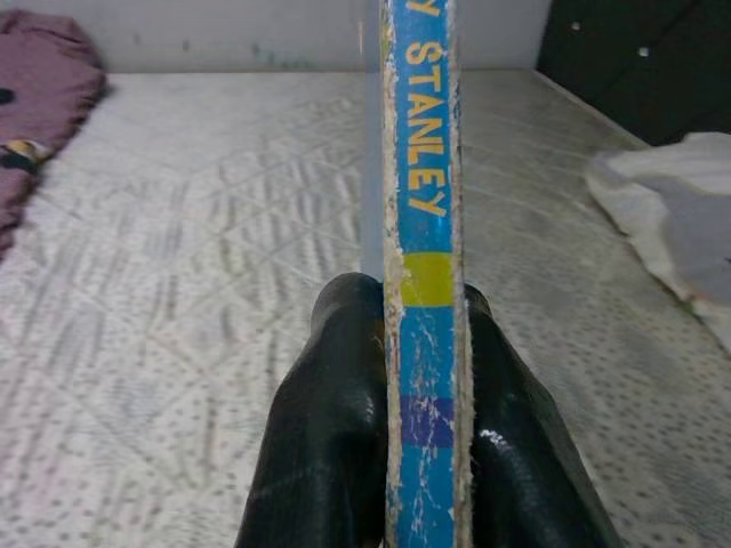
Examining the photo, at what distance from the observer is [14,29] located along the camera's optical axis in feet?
3.57

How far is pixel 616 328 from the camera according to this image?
599 millimetres

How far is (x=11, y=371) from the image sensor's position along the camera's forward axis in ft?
1.65

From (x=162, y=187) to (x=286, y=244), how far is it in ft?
0.92

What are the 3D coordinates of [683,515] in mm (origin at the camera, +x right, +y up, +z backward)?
(280, -215, -414)

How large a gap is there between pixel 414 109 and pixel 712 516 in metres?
0.52

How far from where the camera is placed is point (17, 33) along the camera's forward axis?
1081mm

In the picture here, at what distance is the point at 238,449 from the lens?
1.445 ft

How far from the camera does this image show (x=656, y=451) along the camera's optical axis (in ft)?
1.51

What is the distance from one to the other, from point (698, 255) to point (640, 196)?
13.1cm

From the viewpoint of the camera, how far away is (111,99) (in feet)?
3.56

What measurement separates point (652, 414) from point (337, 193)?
22.11 inches

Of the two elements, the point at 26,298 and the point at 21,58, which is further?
the point at 21,58

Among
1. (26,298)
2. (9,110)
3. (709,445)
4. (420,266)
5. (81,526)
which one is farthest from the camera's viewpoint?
(9,110)

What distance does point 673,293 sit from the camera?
0.67m

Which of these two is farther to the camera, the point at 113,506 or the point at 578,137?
the point at 578,137

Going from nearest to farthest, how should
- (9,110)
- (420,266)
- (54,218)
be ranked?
(420,266), (54,218), (9,110)

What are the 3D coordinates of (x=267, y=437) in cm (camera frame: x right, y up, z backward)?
(-1.5, -2.3, -6.5)

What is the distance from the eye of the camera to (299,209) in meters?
0.76

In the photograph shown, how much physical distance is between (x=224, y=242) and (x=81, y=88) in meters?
0.66

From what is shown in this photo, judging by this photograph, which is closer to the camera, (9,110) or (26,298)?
(26,298)

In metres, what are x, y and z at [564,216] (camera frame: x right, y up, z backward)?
(0.337, 0.102, -0.802)

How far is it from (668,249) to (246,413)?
23.62 inches
